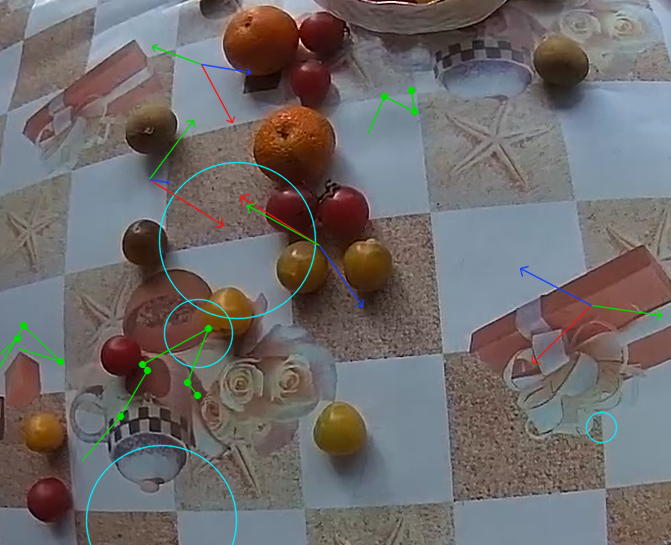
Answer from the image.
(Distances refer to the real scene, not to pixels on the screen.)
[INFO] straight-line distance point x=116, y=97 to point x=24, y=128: 2.9 inches.
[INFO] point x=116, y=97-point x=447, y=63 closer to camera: Point x=447, y=63.
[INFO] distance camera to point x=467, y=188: 10.2 inches.
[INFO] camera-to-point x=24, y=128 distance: 13.4 inches.
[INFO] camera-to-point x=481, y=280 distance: 9.8 inches.
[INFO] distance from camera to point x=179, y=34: 12.7 inches.
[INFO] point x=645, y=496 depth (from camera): 8.2 inches.
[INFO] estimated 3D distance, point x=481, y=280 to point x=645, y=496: 4.6 inches.
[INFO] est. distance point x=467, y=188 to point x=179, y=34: 7.7 inches.
